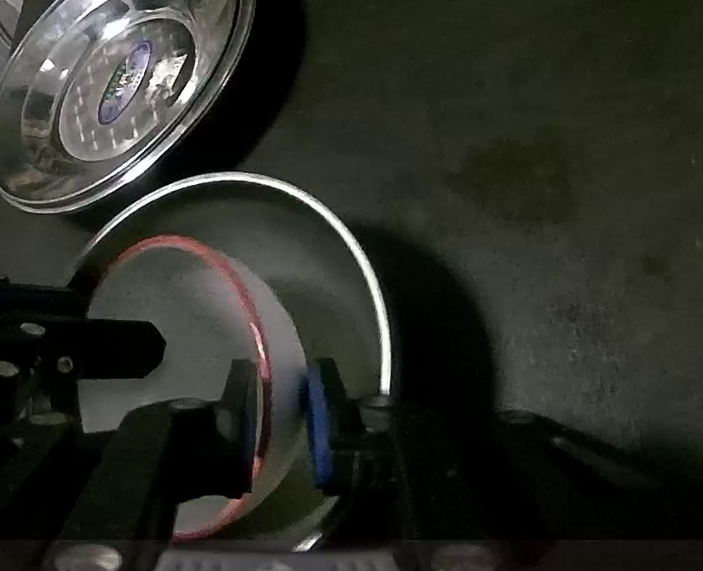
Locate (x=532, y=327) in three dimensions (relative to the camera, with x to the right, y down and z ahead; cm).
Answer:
(5.8, 1.4, 19.9)

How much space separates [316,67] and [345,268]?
13.1 centimetres

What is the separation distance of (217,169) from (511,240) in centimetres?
13.2

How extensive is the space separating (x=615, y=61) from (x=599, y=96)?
1.7 cm

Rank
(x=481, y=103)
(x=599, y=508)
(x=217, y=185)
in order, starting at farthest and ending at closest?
(x=481, y=103) > (x=217, y=185) > (x=599, y=508)

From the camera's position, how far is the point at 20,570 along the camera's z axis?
0.05 m

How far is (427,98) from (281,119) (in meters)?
0.06

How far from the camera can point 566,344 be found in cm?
19.3

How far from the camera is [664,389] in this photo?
176 mm

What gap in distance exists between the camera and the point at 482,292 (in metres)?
0.21

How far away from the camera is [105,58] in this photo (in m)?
0.32

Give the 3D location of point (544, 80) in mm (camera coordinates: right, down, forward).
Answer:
(74, -75, 225)

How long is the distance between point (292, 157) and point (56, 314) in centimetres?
11.9

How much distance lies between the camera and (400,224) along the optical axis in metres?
0.23

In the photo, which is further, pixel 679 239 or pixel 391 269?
pixel 391 269

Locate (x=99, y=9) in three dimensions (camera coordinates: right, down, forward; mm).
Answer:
(-140, -155, 316)

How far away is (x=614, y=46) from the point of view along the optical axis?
0.22 meters

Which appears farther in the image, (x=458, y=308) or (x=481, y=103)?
(x=481, y=103)

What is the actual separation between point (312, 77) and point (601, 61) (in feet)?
0.40

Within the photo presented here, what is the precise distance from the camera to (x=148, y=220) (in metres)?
0.20

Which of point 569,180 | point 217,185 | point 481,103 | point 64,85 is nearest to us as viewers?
point 217,185

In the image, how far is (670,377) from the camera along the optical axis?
177 millimetres

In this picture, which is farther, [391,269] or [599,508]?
[391,269]
